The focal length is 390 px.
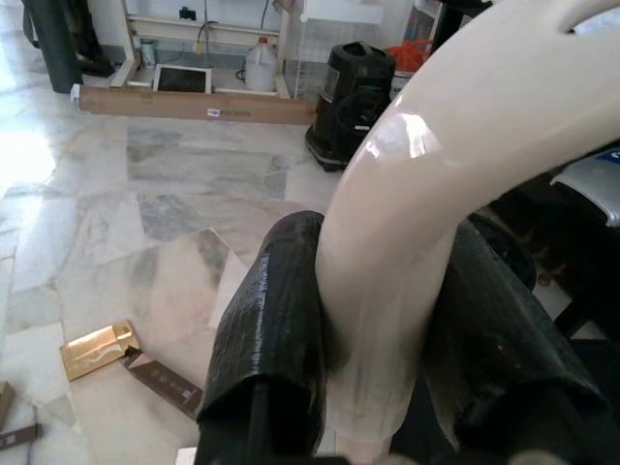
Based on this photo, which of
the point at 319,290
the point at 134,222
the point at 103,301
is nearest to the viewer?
the point at 319,290

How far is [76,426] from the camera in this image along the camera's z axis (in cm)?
72.4

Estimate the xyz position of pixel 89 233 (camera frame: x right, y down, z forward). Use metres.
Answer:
(-0.609, 0.017, 1.088)

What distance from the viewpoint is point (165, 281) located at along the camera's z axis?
997 mm

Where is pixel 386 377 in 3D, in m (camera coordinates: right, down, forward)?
(0.015, 0.029, 0.075)

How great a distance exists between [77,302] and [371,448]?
998 millimetres

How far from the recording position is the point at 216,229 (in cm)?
117.1

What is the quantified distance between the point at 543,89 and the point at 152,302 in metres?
0.992

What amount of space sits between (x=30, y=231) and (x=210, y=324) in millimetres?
590

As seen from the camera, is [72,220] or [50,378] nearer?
[50,378]

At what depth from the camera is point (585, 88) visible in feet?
0.210

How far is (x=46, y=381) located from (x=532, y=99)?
0.959 m

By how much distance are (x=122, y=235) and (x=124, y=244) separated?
0.126 ft

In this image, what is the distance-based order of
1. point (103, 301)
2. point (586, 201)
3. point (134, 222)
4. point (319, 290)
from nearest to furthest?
point (319, 290) → point (586, 201) → point (103, 301) → point (134, 222)

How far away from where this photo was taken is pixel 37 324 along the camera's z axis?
864 mm

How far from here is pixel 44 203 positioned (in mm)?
1155

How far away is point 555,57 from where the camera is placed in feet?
0.216

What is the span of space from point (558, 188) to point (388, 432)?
79.5cm

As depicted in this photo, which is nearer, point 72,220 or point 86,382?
point 86,382

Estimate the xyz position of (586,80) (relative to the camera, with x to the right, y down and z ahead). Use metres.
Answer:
(0.045, -0.024, 0.063)

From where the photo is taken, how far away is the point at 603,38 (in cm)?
6.2

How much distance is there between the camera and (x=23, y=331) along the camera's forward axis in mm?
847

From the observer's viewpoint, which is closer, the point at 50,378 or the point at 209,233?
the point at 50,378
